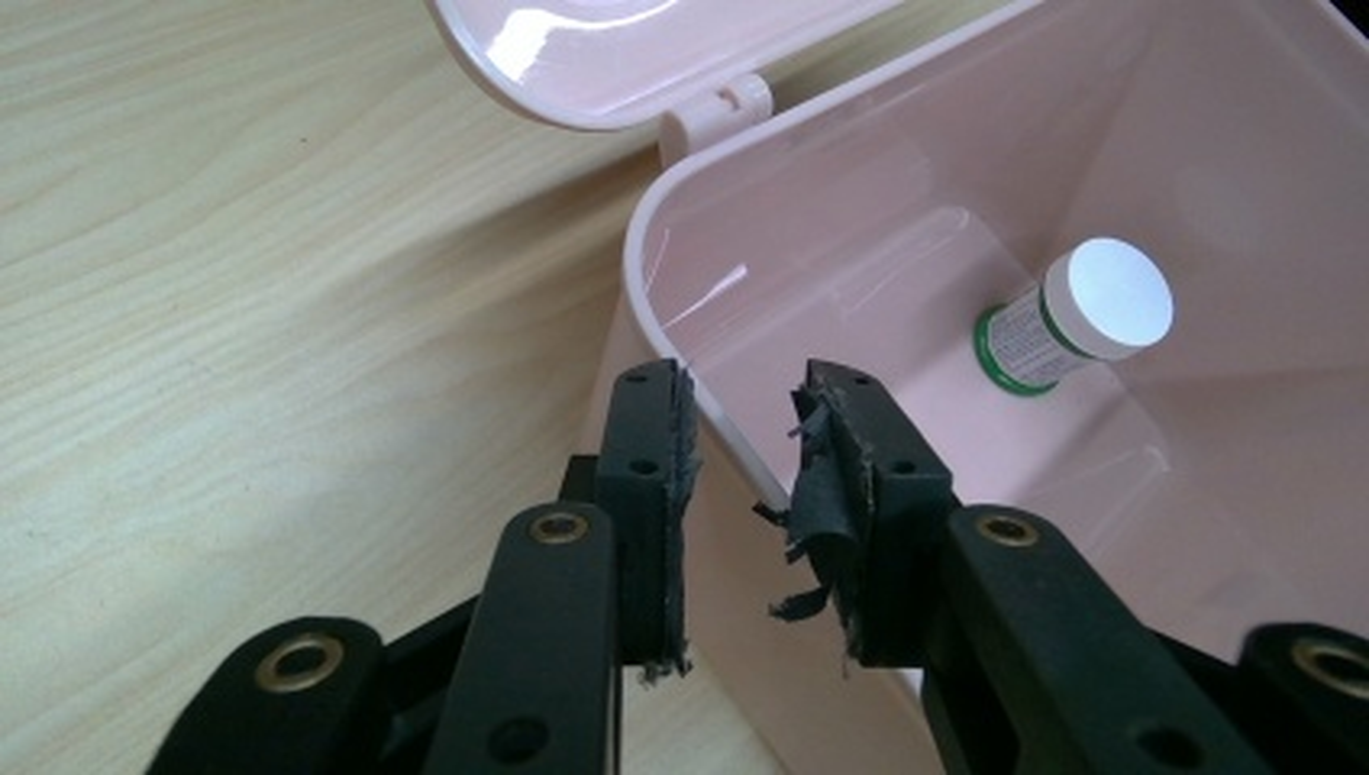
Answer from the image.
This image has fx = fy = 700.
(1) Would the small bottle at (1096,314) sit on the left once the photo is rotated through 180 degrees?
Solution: yes
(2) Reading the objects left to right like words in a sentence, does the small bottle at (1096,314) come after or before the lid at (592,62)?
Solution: after
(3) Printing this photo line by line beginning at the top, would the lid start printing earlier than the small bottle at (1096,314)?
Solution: yes
